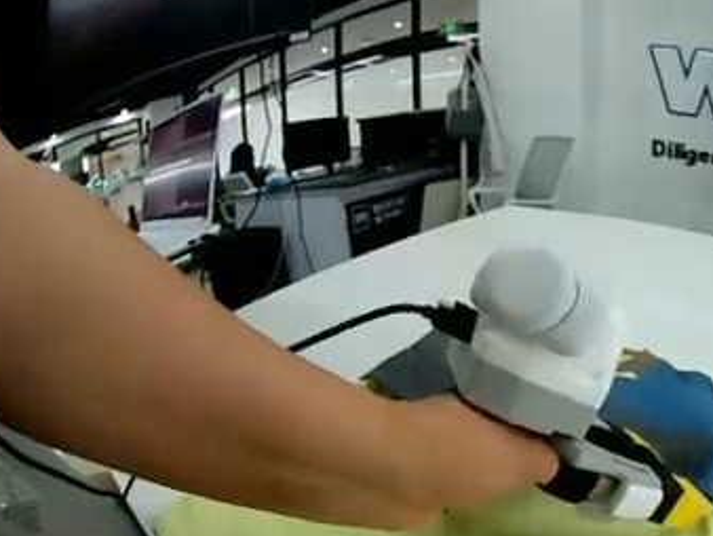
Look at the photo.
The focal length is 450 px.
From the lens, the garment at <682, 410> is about 280 mm away.
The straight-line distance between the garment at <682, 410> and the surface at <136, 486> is 494 mm.
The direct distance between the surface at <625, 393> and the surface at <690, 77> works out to 2622 mm.
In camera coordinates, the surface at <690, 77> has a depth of 1927 mm.
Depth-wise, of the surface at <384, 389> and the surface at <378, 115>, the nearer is the surface at <384, 389>.
